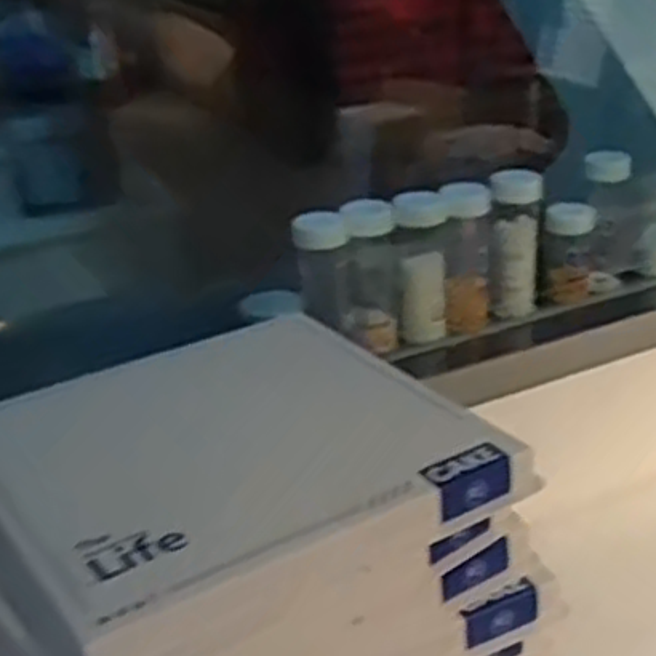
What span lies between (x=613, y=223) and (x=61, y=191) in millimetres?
1688

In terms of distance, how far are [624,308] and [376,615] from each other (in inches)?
22.85

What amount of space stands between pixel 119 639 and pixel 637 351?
75.5cm

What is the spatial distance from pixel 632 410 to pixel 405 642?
2.146 feet

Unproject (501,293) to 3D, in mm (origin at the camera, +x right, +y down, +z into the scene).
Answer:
(165, -32, 951)

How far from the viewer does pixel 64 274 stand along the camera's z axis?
2.269 m

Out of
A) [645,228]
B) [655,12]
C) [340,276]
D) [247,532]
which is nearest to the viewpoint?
[247,532]

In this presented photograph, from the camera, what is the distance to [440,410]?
0.637 m

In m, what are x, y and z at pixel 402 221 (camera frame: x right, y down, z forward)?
(0.065, -0.090, 0.877)

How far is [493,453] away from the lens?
580 millimetres

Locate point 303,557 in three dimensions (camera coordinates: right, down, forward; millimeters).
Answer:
(-13, 119, 512)

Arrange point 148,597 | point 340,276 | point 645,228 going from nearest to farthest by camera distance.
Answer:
point 148,597 < point 340,276 < point 645,228

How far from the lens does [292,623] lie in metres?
0.518

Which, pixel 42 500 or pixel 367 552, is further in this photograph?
pixel 42 500

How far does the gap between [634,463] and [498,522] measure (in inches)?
24.51

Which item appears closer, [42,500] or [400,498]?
[400,498]

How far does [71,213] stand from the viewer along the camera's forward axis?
2297mm

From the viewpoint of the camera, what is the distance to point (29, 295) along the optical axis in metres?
2.258

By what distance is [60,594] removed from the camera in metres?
0.492

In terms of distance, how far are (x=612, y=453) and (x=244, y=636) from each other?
2.514 feet

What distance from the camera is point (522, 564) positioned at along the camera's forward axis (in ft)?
1.956

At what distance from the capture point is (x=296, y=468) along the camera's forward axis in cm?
64.8
